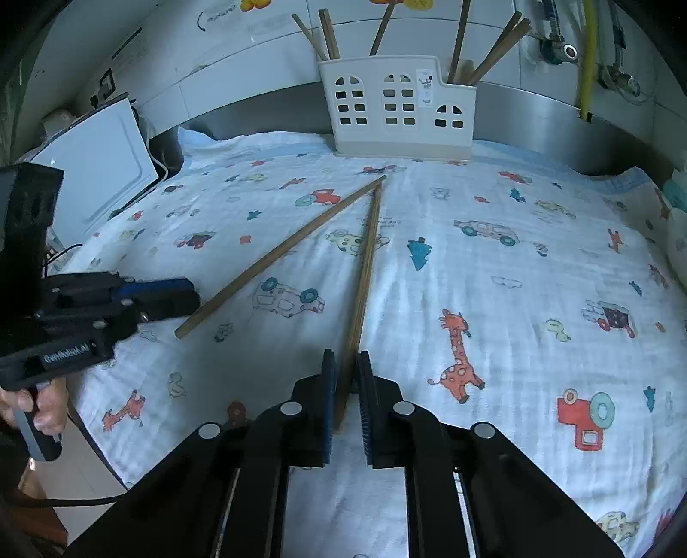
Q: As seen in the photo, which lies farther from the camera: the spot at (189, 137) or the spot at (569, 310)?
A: Probably the spot at (189, 137).
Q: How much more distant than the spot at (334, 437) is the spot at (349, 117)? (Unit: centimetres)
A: The spot at (349, 117) sits 18.3 centimetres further back.
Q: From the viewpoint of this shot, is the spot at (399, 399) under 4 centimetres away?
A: no
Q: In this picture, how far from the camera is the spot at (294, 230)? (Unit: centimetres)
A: Maybe 22.1 centimetres.
